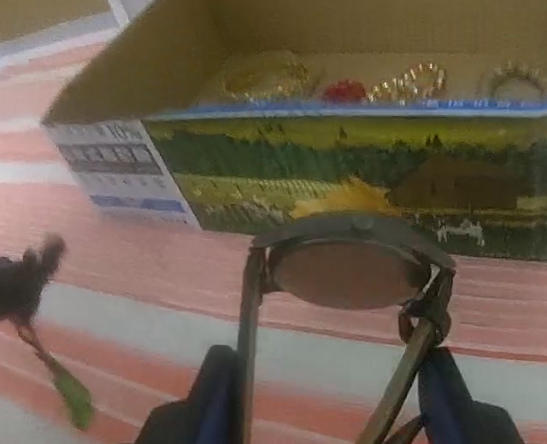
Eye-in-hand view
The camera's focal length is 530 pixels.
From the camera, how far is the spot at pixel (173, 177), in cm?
26.7 cm.
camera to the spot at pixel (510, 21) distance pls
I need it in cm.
31.8 cm.
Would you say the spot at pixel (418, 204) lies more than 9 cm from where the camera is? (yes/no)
Yes.
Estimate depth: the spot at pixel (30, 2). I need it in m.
0.762 m.
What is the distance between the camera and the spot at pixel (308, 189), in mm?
233 mm.
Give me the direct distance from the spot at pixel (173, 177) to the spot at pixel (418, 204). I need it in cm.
12.5 cm.
